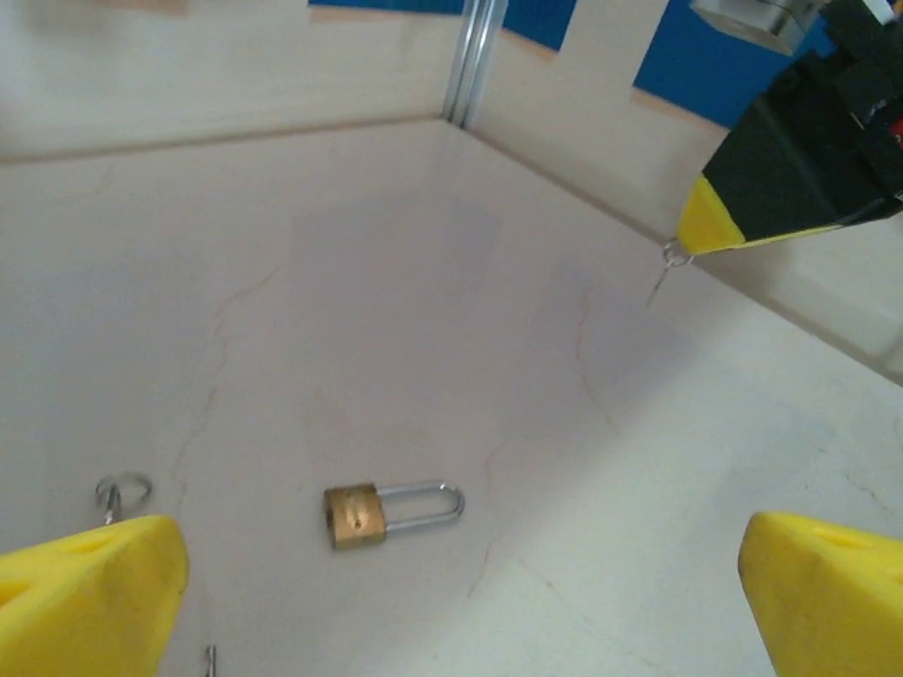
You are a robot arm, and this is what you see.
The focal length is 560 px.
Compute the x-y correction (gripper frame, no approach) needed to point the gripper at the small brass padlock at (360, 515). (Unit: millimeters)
left 47 millimeters, down 123 millimeters
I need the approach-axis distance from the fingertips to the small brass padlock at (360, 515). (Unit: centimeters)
13.6 centimeters
